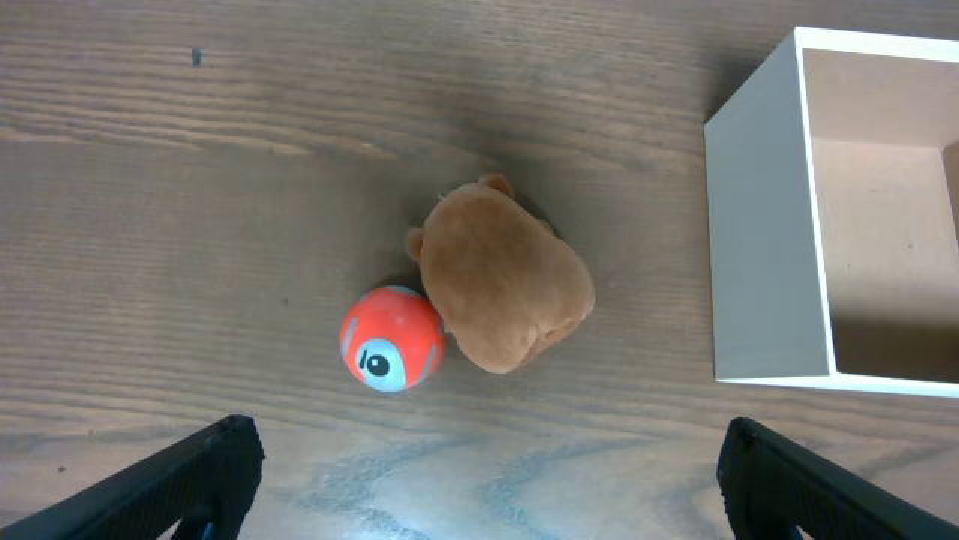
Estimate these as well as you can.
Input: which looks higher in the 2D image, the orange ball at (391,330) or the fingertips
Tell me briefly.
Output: In the 2D image, the orange ball at (391,330) appears higher than the fingertips.
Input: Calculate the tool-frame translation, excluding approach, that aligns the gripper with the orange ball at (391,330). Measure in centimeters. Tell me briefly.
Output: Go 4.8cm to the left and 6.9cm down.
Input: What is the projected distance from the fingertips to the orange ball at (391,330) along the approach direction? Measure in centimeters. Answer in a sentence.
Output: Depth-wise, along the approach, the orange ball at (391,330) lies in front of the fingers by 14.5cm.
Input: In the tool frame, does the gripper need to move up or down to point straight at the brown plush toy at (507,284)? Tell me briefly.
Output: The gripper should go down.
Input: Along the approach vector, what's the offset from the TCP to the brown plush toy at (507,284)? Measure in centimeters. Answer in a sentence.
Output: In the gripper's forward direction, the gap from the tips to the brown plush toy at (507,284) measures 13.9cm.
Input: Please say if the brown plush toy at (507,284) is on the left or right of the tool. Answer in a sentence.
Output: Relative to my fingers, the brown plush toy at (507,284) is on my right.
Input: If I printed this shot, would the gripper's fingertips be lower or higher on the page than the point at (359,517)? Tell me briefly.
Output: The gripper's fingertips are higher in the shot.
